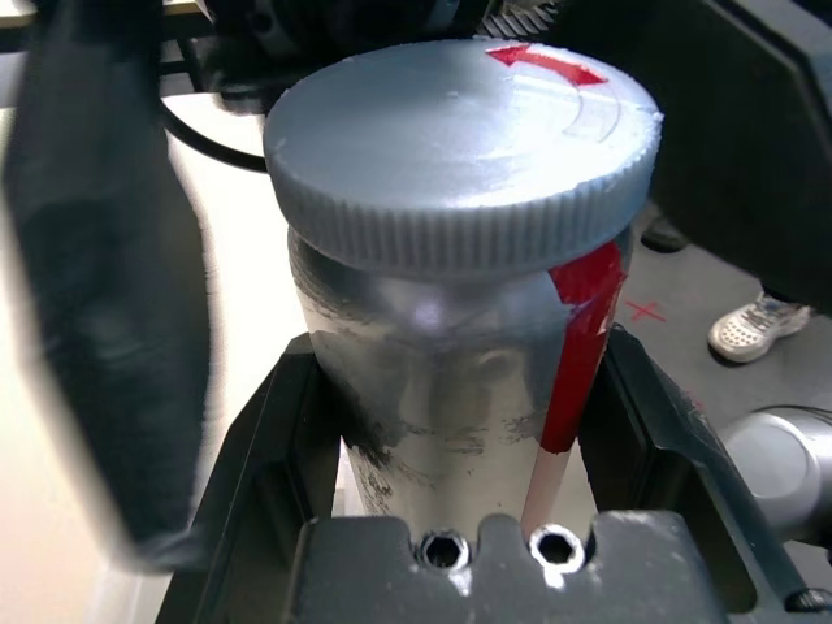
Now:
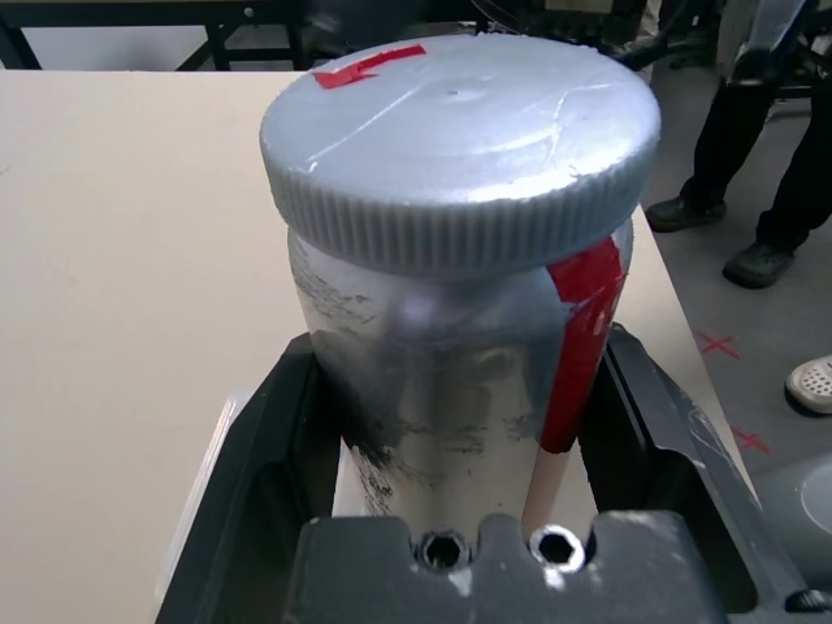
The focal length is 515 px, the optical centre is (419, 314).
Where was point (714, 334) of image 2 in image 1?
[640, 301]
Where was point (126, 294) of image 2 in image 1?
[15, 364]
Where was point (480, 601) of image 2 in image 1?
on the gripper
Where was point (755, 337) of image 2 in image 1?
[677, 298]
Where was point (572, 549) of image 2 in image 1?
on the gripper
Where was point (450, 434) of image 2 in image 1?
moved
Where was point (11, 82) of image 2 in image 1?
out of view
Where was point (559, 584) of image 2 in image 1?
on the gripper
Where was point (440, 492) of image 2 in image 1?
moved
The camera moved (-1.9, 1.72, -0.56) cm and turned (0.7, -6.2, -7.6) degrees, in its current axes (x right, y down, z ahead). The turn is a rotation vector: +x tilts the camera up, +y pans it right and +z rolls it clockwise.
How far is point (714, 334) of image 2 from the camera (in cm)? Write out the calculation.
In image 1: (640, 301)
Lens distortion: small
Corrected for the turn = (640, 301) rotated by (-0.7, 6.2, 7.6) degrees = (709, 342)
Parallax in y = 342 - 334 = 8 px, too small to triangulate
Depth by eye ≈ 125.7 cm
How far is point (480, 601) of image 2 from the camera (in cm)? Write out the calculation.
In image 1: it moves with the camera, so can't triangulate
Depth by eye ≈ 6.1 cm
